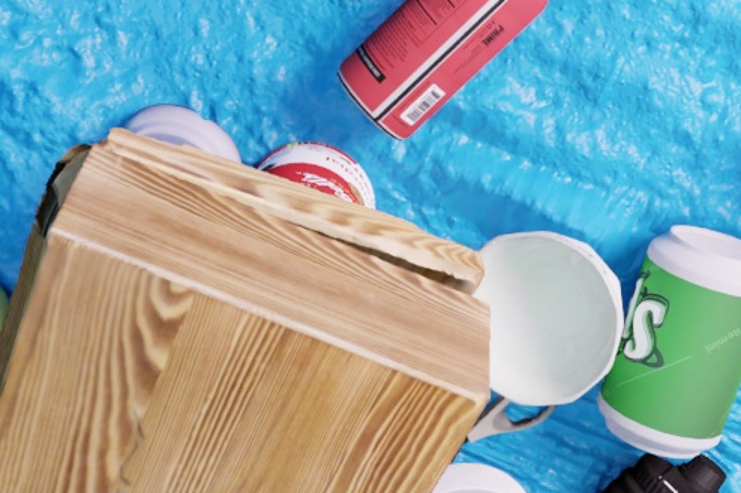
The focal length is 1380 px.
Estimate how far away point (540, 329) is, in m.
0.883
